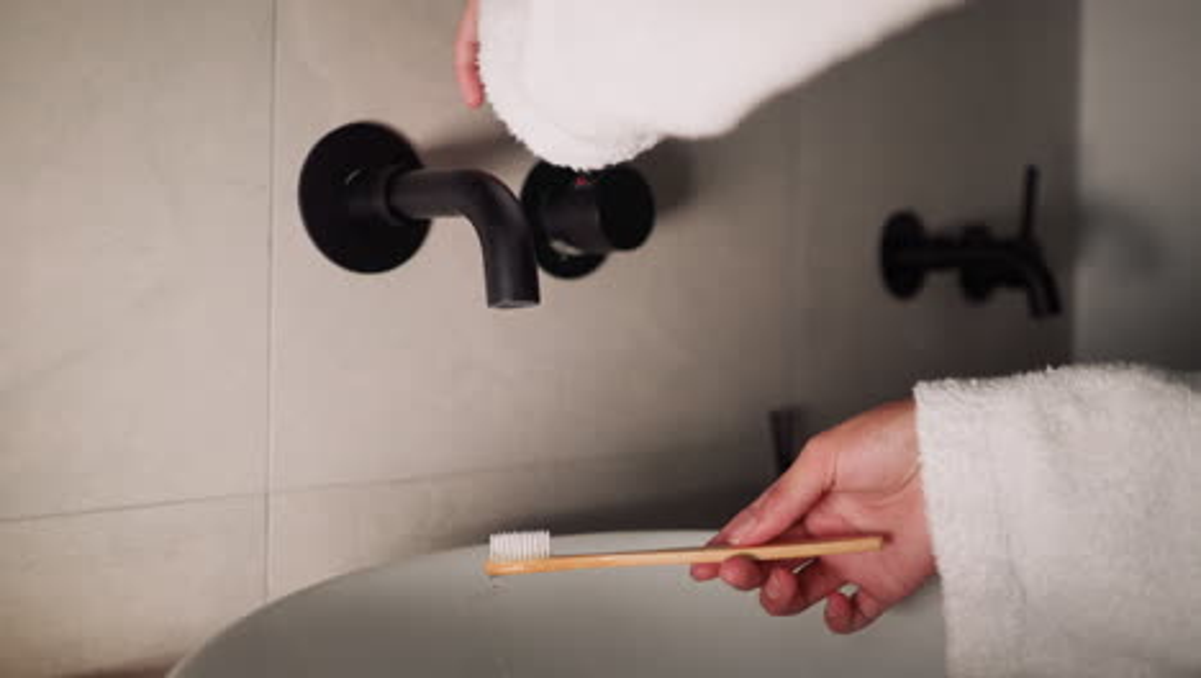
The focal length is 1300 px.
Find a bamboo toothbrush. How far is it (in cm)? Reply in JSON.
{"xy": [542, 558], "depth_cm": 63.4}
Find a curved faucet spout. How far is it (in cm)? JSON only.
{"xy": [486, 222], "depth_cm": 64.0}
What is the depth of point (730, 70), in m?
0.570
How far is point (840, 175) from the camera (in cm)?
105.2
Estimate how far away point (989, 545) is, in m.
0.642
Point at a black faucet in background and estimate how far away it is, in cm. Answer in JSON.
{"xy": [971, 258], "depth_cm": 109.9}
